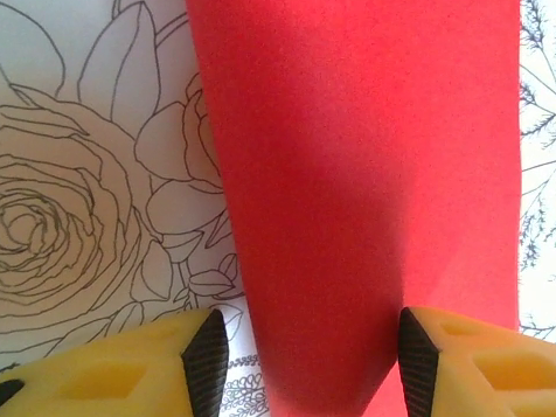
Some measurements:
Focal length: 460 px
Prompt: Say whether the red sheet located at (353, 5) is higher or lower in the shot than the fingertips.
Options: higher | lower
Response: higher

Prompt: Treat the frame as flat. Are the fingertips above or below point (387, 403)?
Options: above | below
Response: above

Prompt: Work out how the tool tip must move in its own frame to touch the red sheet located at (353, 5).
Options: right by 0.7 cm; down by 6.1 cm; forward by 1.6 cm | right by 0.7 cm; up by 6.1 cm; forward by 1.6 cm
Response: right by 0.7 cm; up by 6.1 cm; forward by 1.6 cm

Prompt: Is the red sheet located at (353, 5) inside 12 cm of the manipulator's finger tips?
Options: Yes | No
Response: Yes

